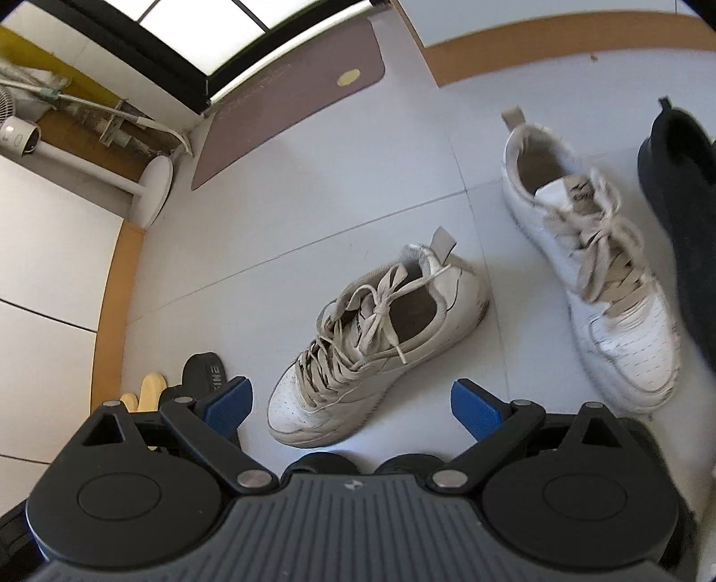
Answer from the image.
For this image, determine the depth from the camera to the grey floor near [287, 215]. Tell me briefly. The depth of the grey floor near [287, 215] is 528 mm.
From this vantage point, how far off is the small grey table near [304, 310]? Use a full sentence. No small grey table in view, so I can't say.
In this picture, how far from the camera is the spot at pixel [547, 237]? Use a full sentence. The distance between the lens and the spot at pixel [547, 237] is 217 mm.
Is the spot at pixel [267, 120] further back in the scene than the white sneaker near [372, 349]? Yes.
